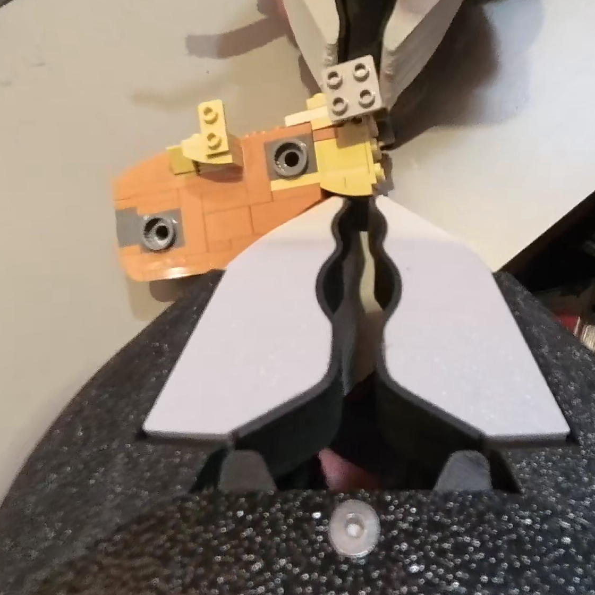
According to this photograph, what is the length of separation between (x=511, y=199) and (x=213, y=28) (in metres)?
0.158

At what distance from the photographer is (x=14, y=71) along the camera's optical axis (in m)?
0.230

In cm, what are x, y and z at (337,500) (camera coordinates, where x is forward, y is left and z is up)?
(5.6, -0.5, -2.4)

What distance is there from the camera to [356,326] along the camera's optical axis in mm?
140

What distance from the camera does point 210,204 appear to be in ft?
0.467

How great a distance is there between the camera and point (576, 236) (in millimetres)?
137

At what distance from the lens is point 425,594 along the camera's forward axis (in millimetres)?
47

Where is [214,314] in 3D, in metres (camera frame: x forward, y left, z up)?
(0.088, 0.015, -0.002)

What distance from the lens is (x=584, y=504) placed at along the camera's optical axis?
54mm

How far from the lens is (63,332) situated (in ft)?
0.592

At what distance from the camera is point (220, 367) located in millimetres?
78

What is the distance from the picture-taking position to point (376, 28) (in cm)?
16.3

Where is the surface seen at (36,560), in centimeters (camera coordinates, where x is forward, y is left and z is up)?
(6.0, 2.9, -2.9)
